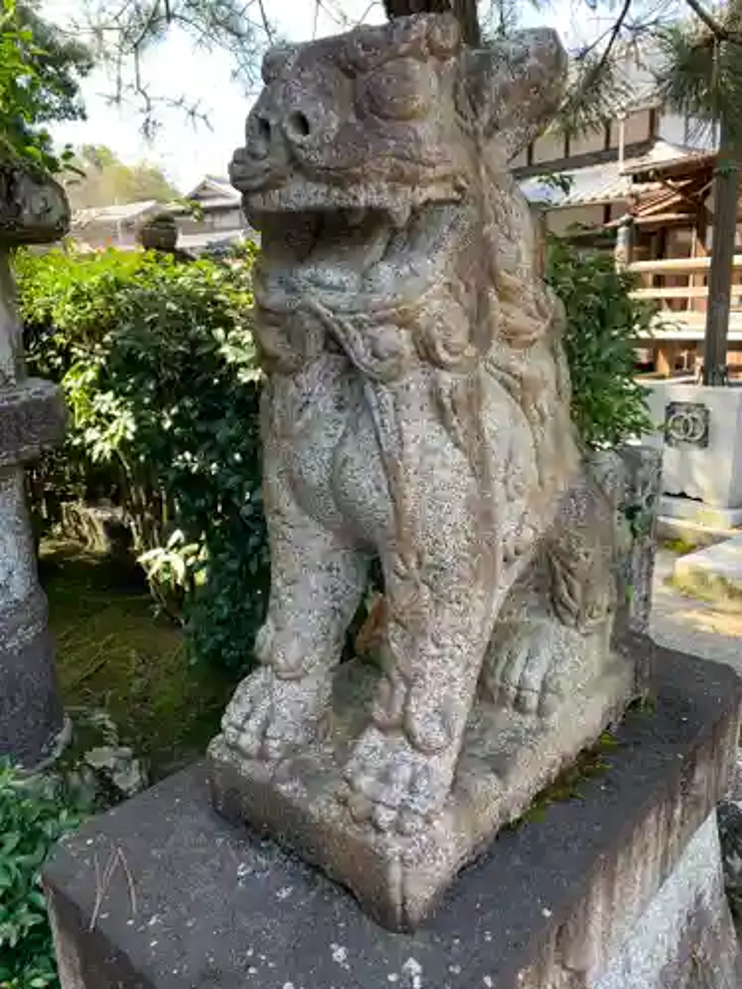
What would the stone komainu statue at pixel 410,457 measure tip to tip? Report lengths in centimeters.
~87 cm
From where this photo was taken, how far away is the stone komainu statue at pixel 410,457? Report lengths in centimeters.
~113 cm
